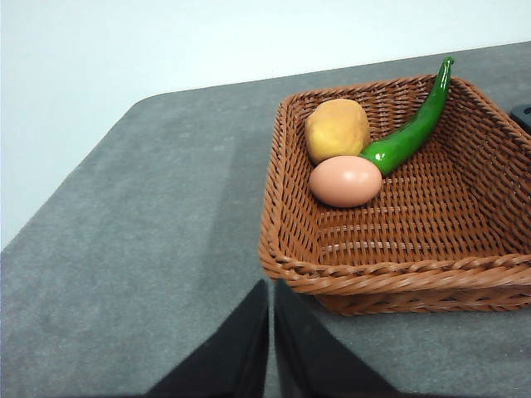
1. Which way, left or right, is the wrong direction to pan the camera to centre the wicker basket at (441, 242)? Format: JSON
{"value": "left"}
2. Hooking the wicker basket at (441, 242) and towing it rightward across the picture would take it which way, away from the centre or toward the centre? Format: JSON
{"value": "away from the centre"}
